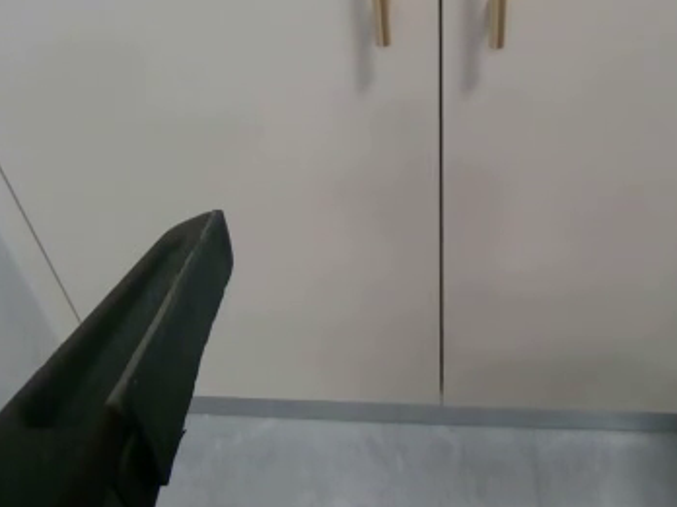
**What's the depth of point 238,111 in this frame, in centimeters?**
56.2 cm

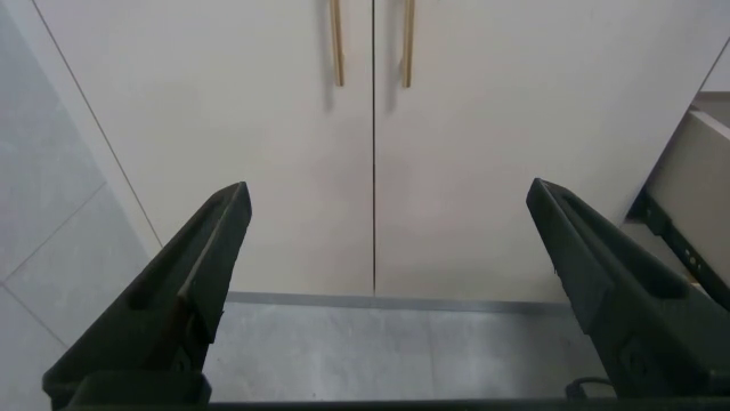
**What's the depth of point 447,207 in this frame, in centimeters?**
63.0 cm

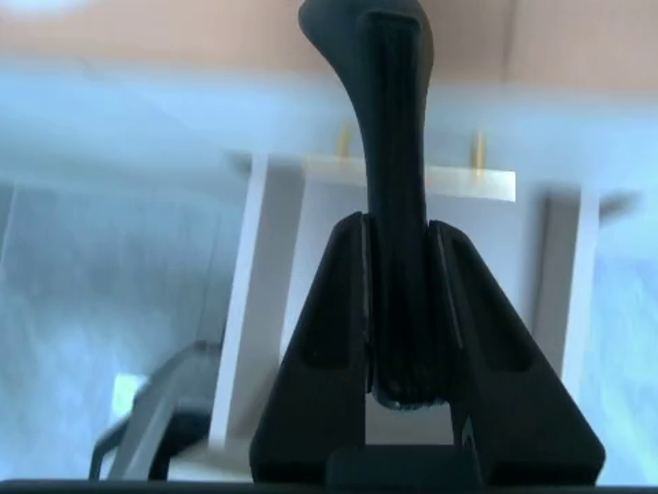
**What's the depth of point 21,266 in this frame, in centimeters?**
118.7 cm

